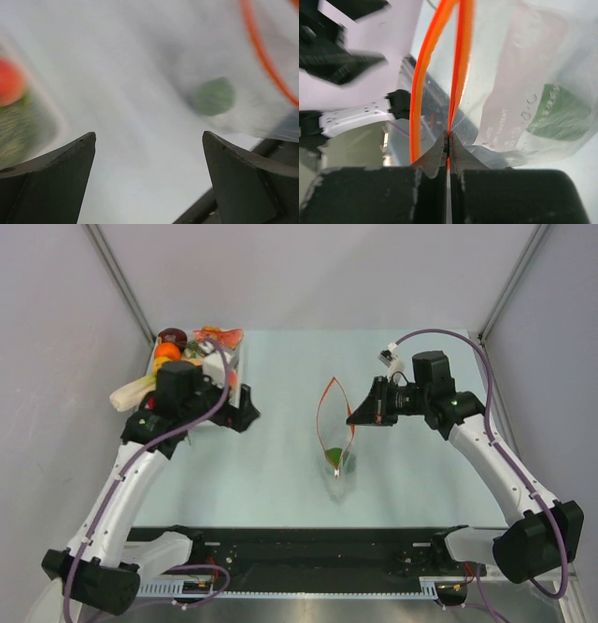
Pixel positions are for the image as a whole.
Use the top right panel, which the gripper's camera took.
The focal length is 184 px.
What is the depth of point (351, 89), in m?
0.787
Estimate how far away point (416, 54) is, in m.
0.733
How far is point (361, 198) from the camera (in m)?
0.031
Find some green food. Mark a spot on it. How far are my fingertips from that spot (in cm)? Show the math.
Where the fingertips would meet: pixel (449, 134), depth ~ 14.9 cm
Green food: pixel (558, 117), depth ~ 31.2 cm
Forward = object depth - fingertip depth = 31.2 - 14.9 = 16.3 cm
Right of the fingertips ~ 18.7 cm
Down from the fingertips ~ -1.0 cm
Straight-line distance = sqrt(forward**2 + right**2 + down**2) = sqrt(16.3**2 + 18.7**2 + (-1.0)**2) = 24.8 cm
